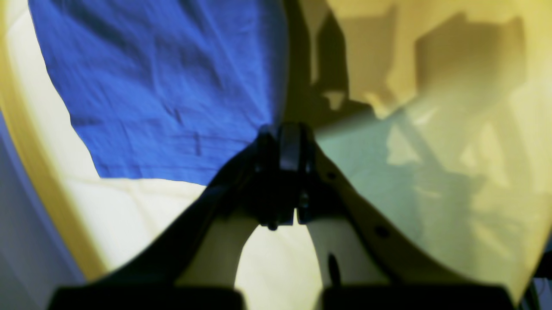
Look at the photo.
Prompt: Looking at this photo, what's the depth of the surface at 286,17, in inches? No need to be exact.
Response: 5

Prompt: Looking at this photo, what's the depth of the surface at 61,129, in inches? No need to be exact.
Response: 11

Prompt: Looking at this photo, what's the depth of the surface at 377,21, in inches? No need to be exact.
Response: 5

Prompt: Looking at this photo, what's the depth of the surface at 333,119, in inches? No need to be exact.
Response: 6

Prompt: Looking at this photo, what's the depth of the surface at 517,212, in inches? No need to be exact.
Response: 5

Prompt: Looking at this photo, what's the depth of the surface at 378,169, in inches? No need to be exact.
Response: 6

